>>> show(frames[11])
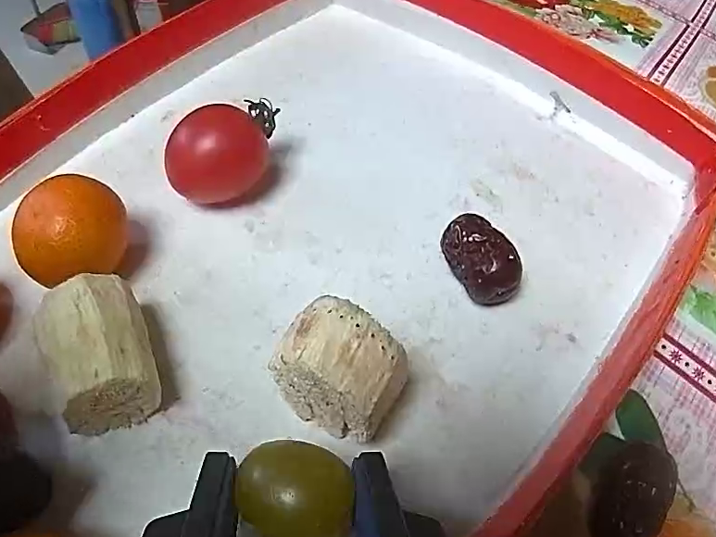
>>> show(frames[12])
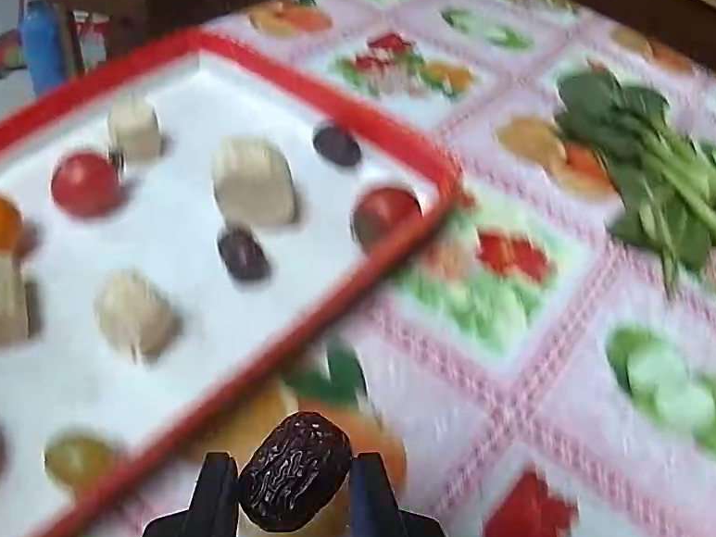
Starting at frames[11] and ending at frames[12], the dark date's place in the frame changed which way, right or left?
Left.
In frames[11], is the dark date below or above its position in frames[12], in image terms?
Above.
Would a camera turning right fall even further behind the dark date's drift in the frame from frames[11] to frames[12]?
Yes.
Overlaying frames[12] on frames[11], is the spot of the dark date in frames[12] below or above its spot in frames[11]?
Below.
